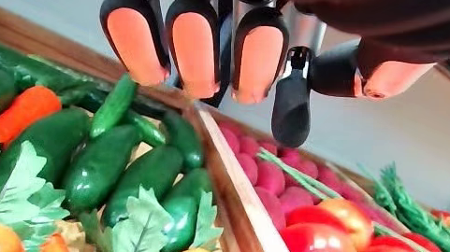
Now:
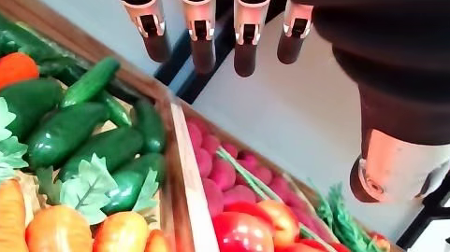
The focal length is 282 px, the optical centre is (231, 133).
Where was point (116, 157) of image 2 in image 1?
[161, 182]
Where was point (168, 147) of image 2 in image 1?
[209, 159]
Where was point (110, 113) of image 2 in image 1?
[142, 133]
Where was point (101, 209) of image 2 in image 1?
[160, 251]
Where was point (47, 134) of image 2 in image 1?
[83, 172]
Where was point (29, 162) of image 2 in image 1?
[70, 209]
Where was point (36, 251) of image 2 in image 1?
out of view
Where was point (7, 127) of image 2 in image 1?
[38, 175]
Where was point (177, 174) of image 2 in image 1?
[227, 188]
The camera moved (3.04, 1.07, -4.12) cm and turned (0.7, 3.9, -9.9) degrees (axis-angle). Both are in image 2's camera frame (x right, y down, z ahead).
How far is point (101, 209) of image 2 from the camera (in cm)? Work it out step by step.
Match in image 1: (160, 251)
Lens distortion: small
With the camera's turn undone = (160, 251) rotated by (-0.7, -3.9, 9.9) degrees = (119, 242)
Parallax in y = 242 − 209 = 33 px
Pixels from centre = 242 − 133 = 109 px
Depth = (focal length × move down − pixels from centre × move ahead) / parallax = (282 × 1.07 − 109 × (-4.12)) / 33 = (301.74 − (-449.08)) / 33 = 750.82 / 33 = 22.8 cm
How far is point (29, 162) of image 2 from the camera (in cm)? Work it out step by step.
Match in image 1: (70, 209)
Lens distortion: small
With the camera's turn undone = (70, 209) rotated by (-0.7, -3.9, 9.9) degrees = (31, 184)
Parallax in y = 184 − 162 = 22 px
Pixels from centre = 184 − 133 = 51 px
Depth = (focal length × move down − pixels from centre × move ahead) / parallax = (282 × 1.07 − 51 × (-4.12)) / 22 = (301.74 − (-210.12)) / 22 = 511.86 / 22 = 23.3 cm
